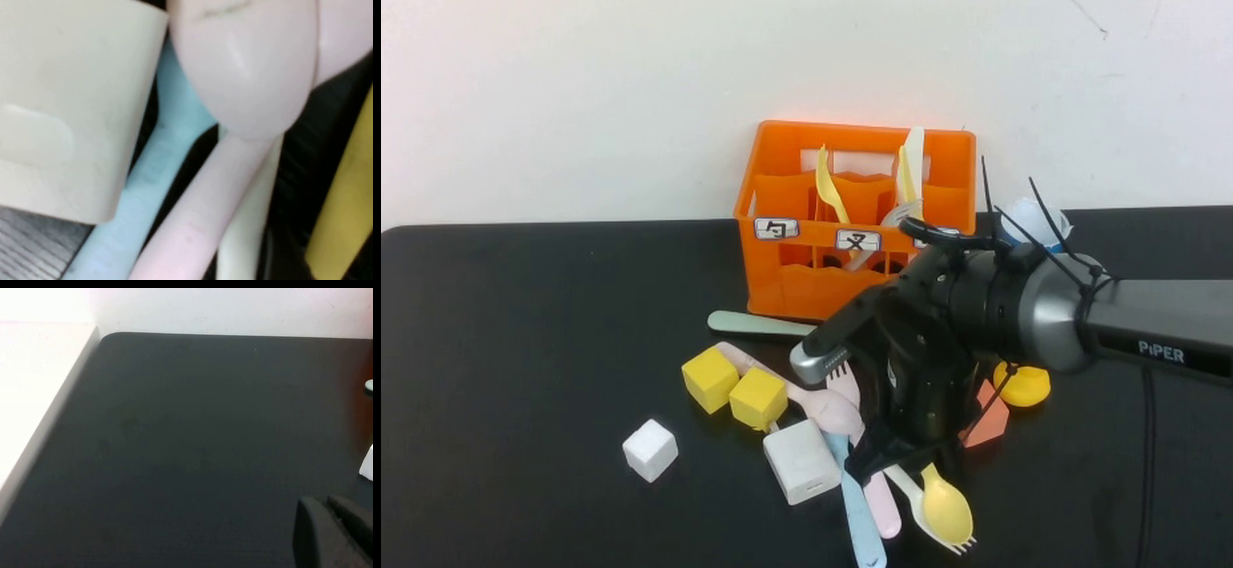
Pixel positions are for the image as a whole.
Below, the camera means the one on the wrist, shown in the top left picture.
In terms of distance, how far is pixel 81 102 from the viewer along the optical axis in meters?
0.083

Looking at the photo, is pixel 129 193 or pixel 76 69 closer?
pixel 76 69

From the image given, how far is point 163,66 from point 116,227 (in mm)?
55

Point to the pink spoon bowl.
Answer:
[250, 64]

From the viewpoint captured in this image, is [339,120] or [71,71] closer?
[71,71]

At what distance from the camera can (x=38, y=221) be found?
0.128 metres

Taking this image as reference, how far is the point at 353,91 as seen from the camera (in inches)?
4.81

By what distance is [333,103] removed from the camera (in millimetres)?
123

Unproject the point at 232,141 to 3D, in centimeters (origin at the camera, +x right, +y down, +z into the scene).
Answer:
(1.4, -0.2, 10.3)

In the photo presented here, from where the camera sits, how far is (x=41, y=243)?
5.08 inches

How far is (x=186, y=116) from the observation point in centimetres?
11.1

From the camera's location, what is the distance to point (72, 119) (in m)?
0.084

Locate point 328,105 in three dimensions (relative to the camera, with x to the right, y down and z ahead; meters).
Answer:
(0.049, -0.015, 0.123)

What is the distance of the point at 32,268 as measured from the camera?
132mm

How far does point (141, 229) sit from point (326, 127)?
73mm

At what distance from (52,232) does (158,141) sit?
2.07 inches

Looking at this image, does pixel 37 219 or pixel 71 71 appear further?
pixel 37 219
